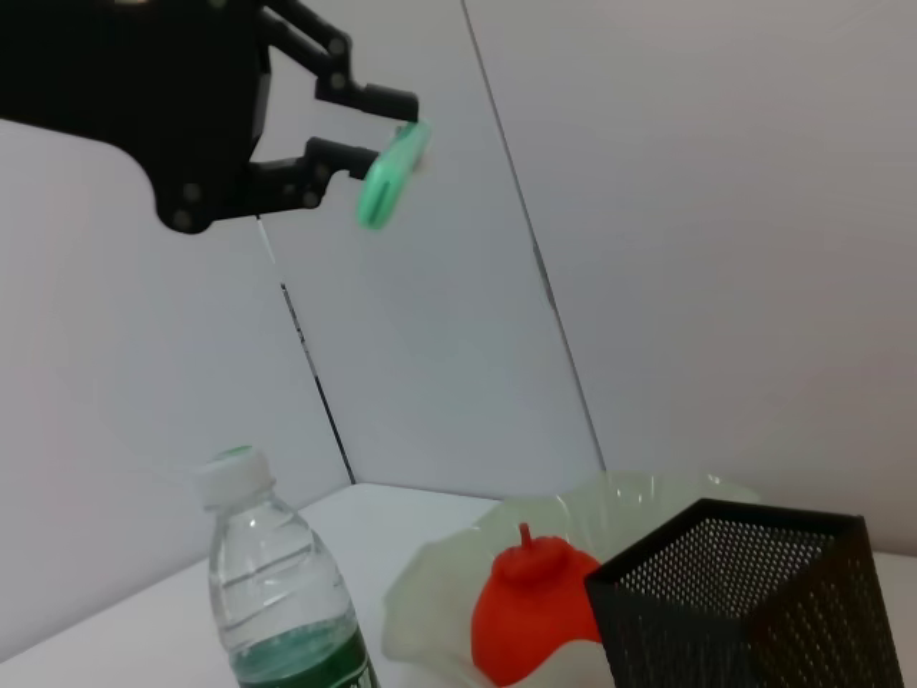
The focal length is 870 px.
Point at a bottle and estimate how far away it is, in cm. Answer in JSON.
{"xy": [284, 615], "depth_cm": 38.6}
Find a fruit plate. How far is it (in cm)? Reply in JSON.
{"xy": [606, 515], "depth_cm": 56.0}
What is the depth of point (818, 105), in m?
0.427
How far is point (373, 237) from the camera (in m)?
0.770
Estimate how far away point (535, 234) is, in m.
0.612
